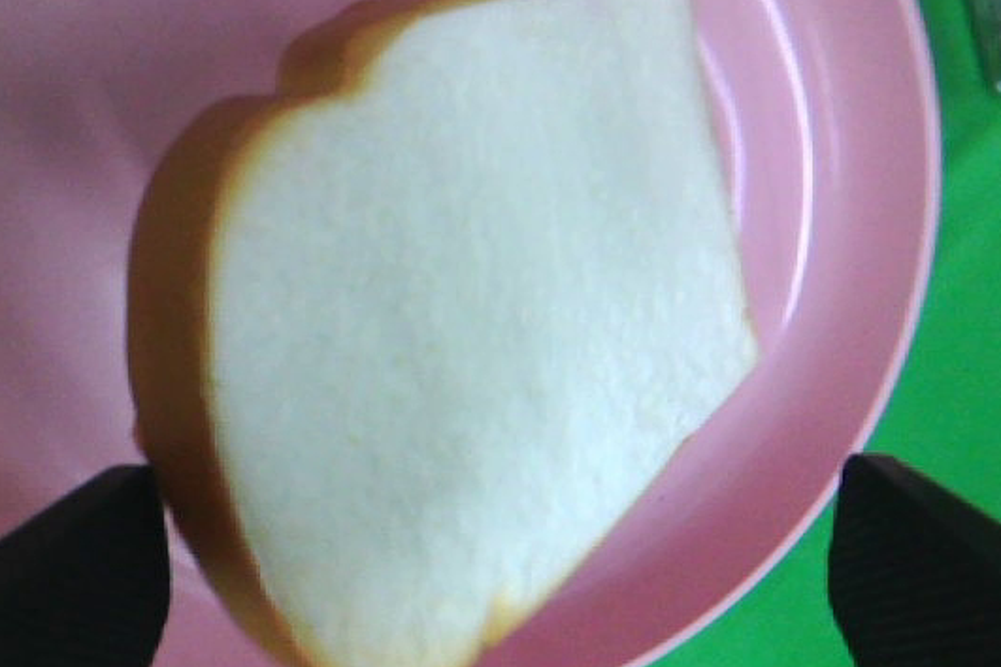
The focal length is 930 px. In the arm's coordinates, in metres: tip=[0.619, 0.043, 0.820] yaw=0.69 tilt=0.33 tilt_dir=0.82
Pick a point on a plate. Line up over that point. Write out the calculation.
Plate: pixel (80, 10)
Going straight down, the gripper lands at: (373, 327)
Offset right in the image ≈ -0.047 m
Offset up in the image ≈ 0.059 m
Image right, in the arm's axes = (cos(yaw), sin(yaw)) = (cos(0.69), sin(0.69)) = (0.771, 0.637)
Image up, in the arm's axes = (-sin(yaw), cos(yaw)) = (-0.637, 0.771)
Move = offset right * image right + offset up * image up = -0.047 * (0.771, 0.637) + 0.059 * (-0.637, 0.771) = (-0.074, 0.016) m
New position = tip + move = (0.619, 0.043) + (-0.074, 0.016) = (0.545, 0.059) m
Distance to move = sqrt((-0.074)^2 + 0.016^2) = 0.076 m
Already lined up (within 0.02 m)? 0.076 >= 0.02, so no
